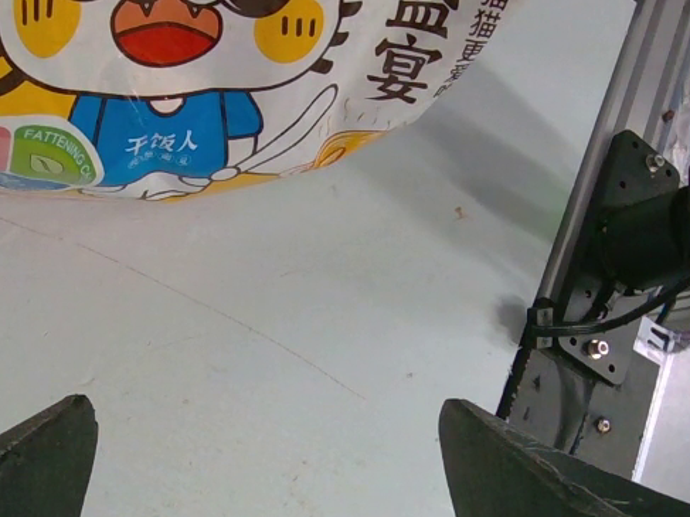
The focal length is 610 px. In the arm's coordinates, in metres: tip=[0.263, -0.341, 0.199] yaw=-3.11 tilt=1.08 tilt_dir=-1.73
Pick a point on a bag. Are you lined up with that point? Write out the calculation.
Bag: at (131, 97)
Where the gripper would land if lowered straight down: (142, 427)
Offset right in the picture ≈ -0.030 m
Offset up in the picture ≈ 0.102 m
Picture right, in the arm's axes = (cos(yaw), sin(yaw)) = (cos(-3.11), sin(-3.11)) = (-1.000, -0.032)
Picture up, in the arm's axes = (-sin(yaw), cos(yaw)) = (0.032, -1.000)
Move = offset right × picture right + offset up × picture up = -0.030 × (-1.000, -0.032) + 0.102 × (0.032, -1.000) = (0.033, -0.101) m
Target = tip + move = (0.263, -0.341) + (0.033, -0.101) = (0.296, -0.442) m
Length of the move = √(0.033² + (-0.101)²) = 0.106 m
Lined up (within 0.02 m)? 0.106 ≥ 0.02, so no
